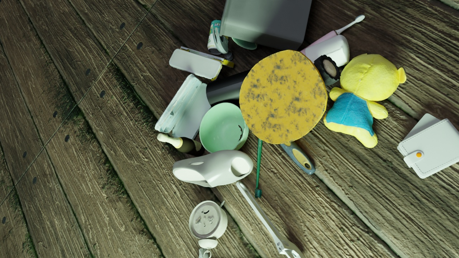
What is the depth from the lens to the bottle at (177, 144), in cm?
94.8
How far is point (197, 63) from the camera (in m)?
1.018
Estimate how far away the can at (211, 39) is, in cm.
106.1
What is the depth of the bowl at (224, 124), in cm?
94.2
